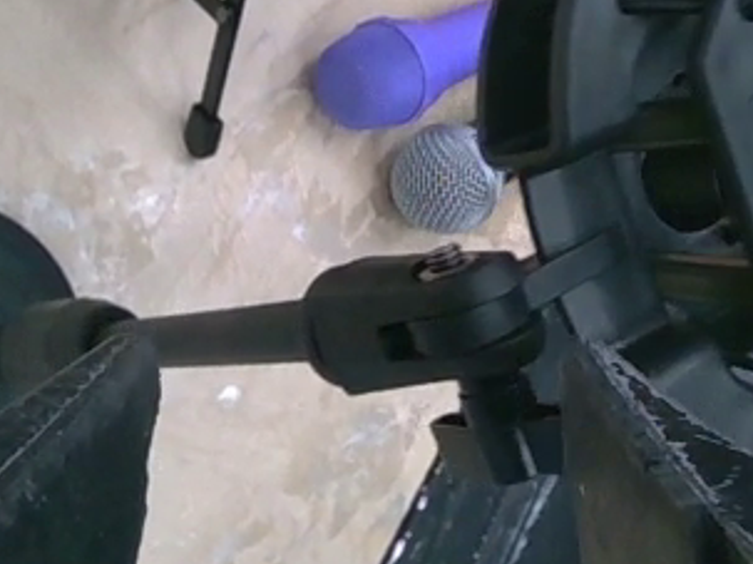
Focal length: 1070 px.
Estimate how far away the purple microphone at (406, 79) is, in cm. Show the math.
Actual size ≈ 4.4 cm
Edges: (397, 20), (413, 121)
Apparent size = √((413 - 397)² + (121 - 20)²) = 102 px
Distance = focal length · actual size / apparent size = 1070 · 4.4 / 102 = 46.2 cm
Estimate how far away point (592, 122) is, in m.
0.16
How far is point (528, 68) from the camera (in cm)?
16.7
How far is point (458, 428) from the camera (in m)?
0.16
